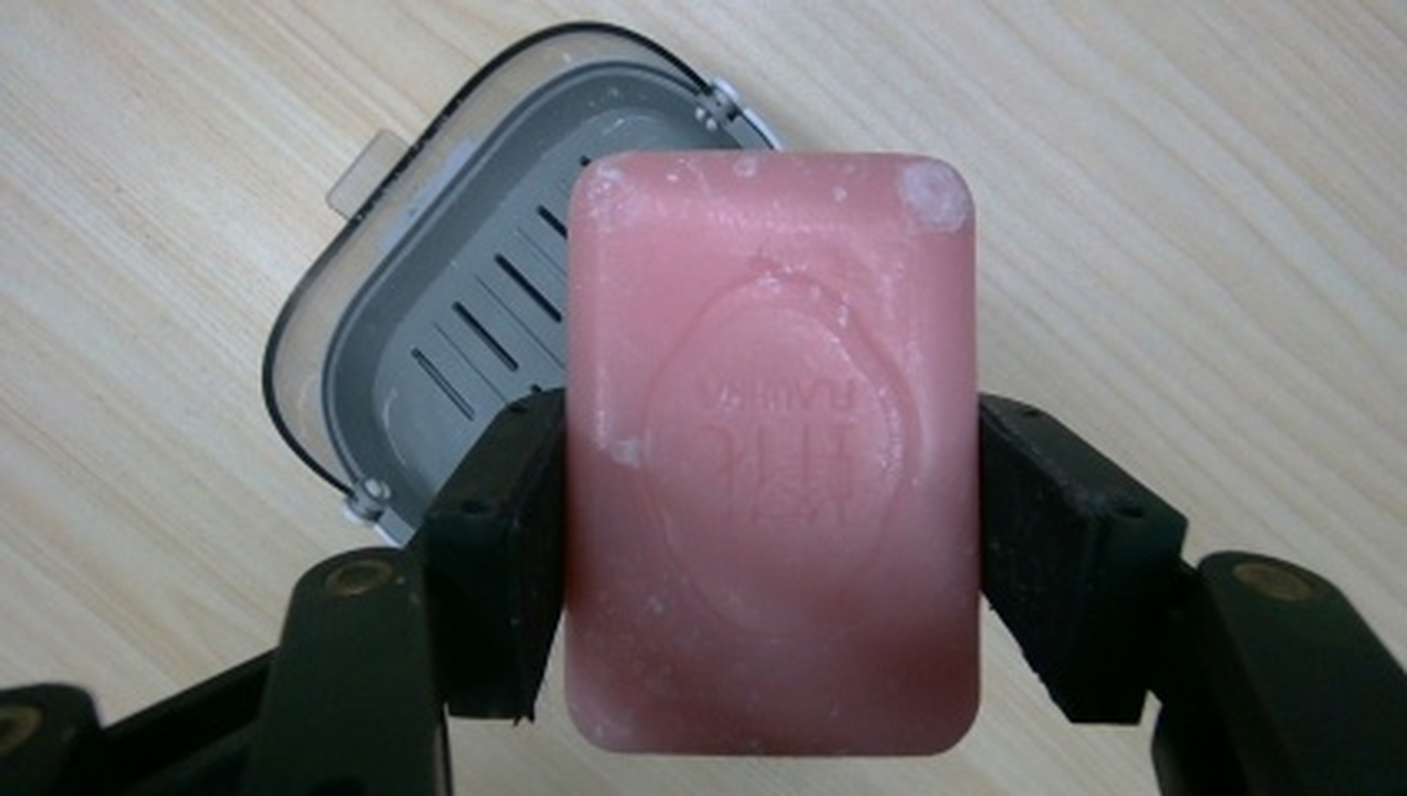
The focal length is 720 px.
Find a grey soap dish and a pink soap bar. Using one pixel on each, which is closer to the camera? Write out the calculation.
Grey soap dish: pixel (416, 339), depth ≈ 18.8 cm
Pink soap bar: pixel (774, 346), depth ≈ 8.3 cm
Depths: 8.3 < 18.8
Answer: pink soap bar
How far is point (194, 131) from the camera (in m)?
0.209
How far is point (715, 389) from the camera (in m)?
0.084
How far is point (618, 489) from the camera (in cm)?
8.5
